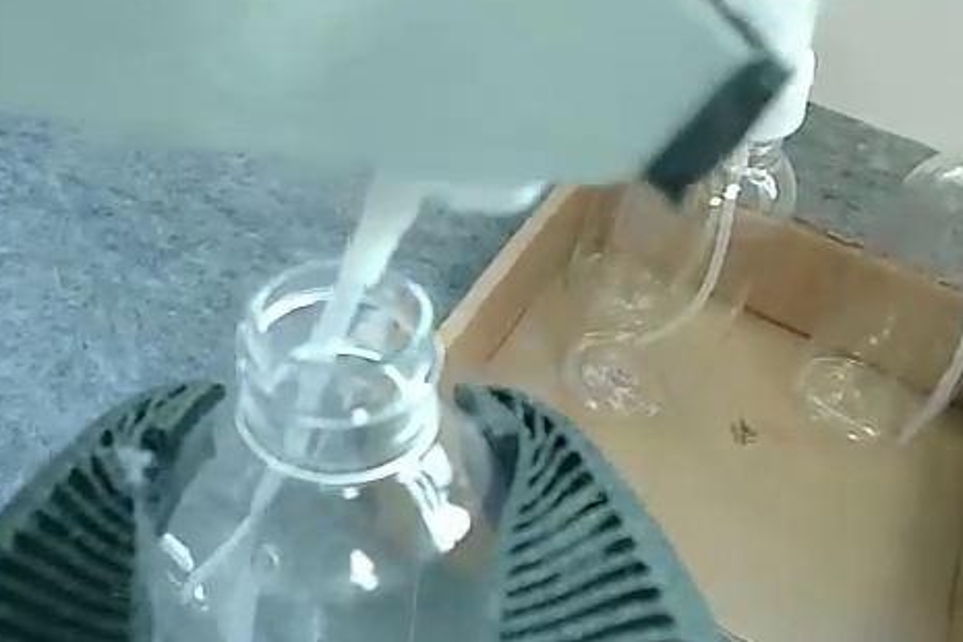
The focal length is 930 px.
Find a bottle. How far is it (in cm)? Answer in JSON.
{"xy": [319, 558], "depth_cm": 9.7}
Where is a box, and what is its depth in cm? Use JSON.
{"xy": [850, 564], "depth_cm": 25.6}
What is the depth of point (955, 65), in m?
0.405
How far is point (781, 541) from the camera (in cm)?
25.9
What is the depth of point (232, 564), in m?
0.096
